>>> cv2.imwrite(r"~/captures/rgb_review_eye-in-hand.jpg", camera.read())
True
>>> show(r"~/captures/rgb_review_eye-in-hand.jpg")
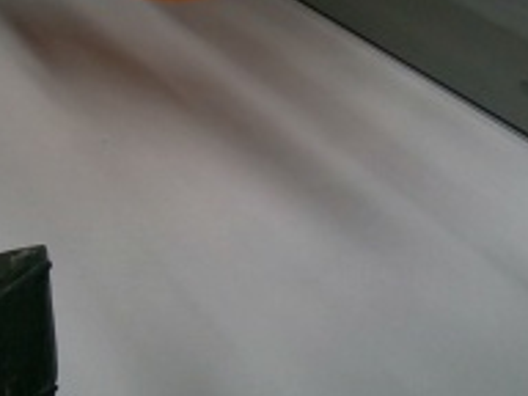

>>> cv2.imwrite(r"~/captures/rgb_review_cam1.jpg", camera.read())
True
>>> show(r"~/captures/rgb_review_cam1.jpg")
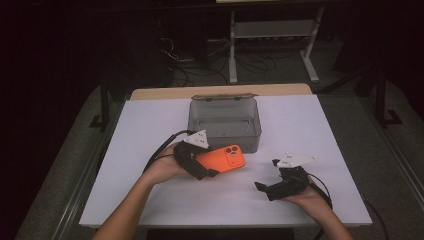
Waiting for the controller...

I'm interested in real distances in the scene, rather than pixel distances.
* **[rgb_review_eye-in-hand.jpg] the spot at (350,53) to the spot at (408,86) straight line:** 26 mm
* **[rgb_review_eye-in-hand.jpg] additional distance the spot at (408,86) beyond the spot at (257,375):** 59 mm
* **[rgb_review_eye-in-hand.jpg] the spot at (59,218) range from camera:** 178 mm
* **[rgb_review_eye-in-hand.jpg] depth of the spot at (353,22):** 222 mm
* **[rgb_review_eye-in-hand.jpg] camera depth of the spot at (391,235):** 162 mm
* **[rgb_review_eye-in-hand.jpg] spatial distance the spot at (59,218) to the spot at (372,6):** 138 mm
